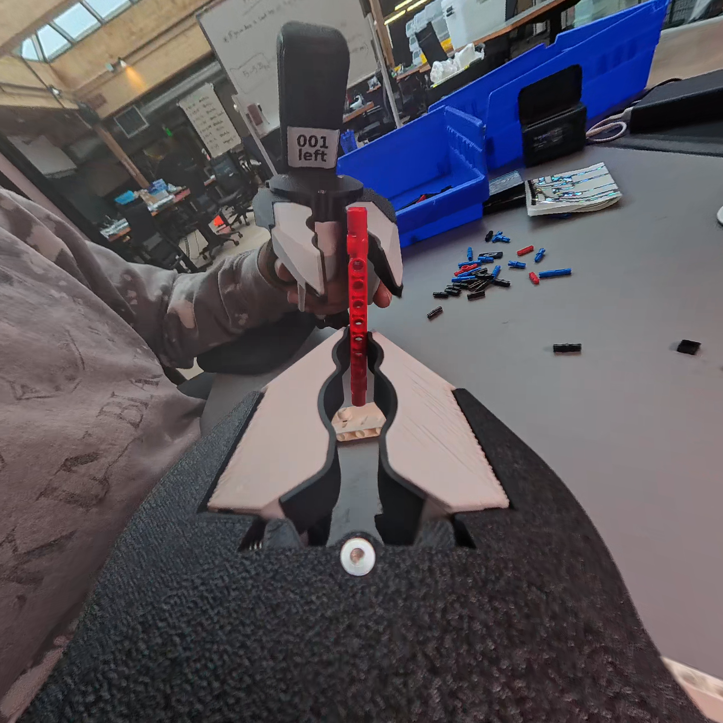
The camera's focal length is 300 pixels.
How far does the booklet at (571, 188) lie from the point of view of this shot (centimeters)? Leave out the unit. 34.0
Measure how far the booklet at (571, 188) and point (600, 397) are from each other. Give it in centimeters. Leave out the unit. 28.7
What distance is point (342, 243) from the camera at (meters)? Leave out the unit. 0.239
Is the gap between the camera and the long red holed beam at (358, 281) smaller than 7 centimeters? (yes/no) No
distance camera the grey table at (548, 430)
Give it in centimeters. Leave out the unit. 17.6
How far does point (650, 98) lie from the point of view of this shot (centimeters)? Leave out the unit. 38.5
